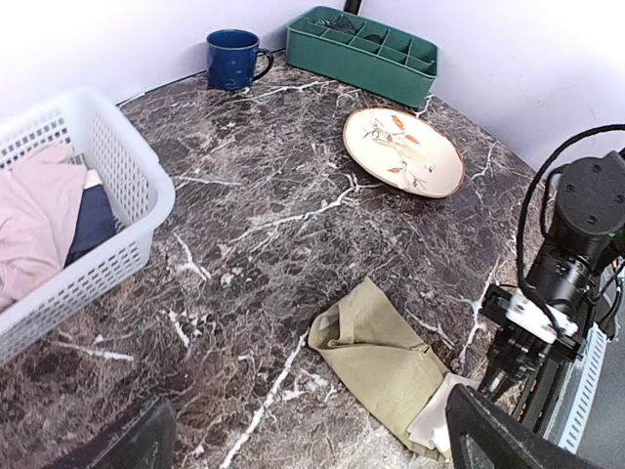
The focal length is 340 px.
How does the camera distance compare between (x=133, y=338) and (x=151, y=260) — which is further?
(x=151, y=260)

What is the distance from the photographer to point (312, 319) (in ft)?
1.061

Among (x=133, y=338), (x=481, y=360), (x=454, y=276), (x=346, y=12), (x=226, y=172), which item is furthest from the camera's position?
(x=346, y=12)

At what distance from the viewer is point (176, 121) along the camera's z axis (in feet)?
1.518

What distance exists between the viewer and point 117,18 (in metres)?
0.387

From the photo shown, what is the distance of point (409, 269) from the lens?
378 mm

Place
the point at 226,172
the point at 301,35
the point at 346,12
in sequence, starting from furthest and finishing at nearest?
the point at 346,12 → the point at 301,35 → the point at 226,172

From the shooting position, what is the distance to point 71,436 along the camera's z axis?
0.211 m

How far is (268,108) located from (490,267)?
41.1 centimetres

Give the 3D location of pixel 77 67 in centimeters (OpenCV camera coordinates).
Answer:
(-35.4, -26.2, 39.5)

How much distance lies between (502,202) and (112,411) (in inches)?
23.50

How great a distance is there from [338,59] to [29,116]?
0.515 metres

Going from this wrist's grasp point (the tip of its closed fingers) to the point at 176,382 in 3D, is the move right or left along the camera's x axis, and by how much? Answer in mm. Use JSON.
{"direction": "left", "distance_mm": 116}

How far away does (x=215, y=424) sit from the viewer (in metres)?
0.250

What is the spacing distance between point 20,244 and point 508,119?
34.27 inches

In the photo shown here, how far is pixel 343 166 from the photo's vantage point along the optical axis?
461 millimetres

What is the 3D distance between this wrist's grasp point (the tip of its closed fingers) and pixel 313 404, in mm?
207

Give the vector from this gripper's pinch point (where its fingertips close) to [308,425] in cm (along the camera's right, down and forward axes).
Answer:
(0.1, 11.2, 17.1)

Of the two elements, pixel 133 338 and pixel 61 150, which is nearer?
pixel 133 338

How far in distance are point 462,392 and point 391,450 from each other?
0.768 ft

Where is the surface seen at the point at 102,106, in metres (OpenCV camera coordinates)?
(-0.222, -0.142, 0.303)

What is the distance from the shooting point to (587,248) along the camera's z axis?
0.599 feet

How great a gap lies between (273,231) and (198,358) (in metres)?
0.163

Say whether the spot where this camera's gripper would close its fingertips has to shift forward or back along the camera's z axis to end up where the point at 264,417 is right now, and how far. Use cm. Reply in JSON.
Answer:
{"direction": "forward", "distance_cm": 16.9}

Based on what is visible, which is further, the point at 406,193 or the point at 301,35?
the point at 301,35

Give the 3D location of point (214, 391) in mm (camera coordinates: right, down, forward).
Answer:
(-79, 137, 267)

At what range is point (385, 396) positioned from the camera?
0.287 m
